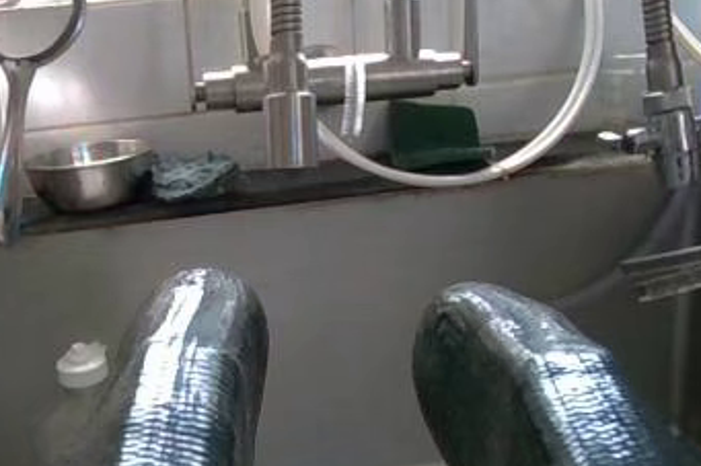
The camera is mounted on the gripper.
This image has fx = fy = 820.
**need width of the smaller steel bowl
Answer in centimetres.**
7.5 centimetres.

**What distance is the smaller steel bowl from the camera at? Answer in centimetres.**
51.2 centimetres.

